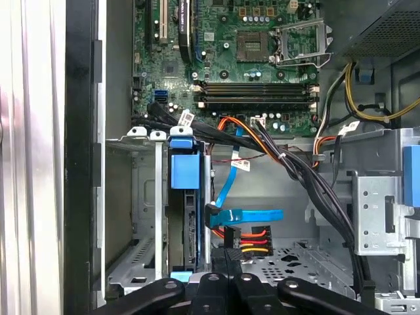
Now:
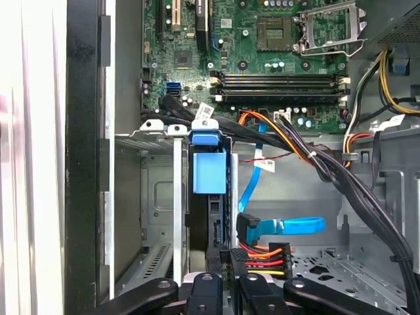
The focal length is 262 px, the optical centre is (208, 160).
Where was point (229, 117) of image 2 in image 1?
[210, 122]
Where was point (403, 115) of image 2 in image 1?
[358, 122]
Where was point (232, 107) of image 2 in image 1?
[214, 113]
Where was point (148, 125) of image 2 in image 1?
[134, 131]
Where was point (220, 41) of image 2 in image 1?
[203, 52]
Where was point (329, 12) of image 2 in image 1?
[301, 28]
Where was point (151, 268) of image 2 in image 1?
[139, 255]
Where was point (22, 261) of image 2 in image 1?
[22, 253]
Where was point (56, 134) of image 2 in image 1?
[54, 136]
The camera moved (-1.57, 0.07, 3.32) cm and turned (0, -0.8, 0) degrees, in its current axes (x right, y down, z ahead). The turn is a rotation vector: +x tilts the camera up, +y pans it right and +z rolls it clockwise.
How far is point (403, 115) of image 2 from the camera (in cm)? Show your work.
Same point in image 1: (358, 122)
Lens distortion: small
Without the rotation = (358, 122) rotated by (0, 0.8, 0) degrees = (363, 122)
Shift in x = 363 - 403 = -40 px
Pixels from centre = 363 - 208 = 155 px
Depth = (focal length · move right - pixels from centre · move ahead) / shift = (262 · (-1.57) - 155 · 3.32) / (-40) = (-411.34 - 514.6) / (-40) = -925.94 / (-40) = 23.1 cm
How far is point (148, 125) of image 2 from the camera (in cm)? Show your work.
Same point in image 1: (134, 131)
Lens distortion: small
Without the rotation = (134, 131) rotated by (0, 0.8, 0) degrees = (138, 131)
Shift in x = 138 - 148 = -10 px
Pixels from centre = 138 - 208 = -70 px
Depth = (focal length · move right - pixels from centre · move ahead) / shift = (262 · (-1.57) - (-70) · 3.32) / (-10) = (-411.34 - (-232.4)) / (-10) = -178.94 / (-10) = 17.9 cm
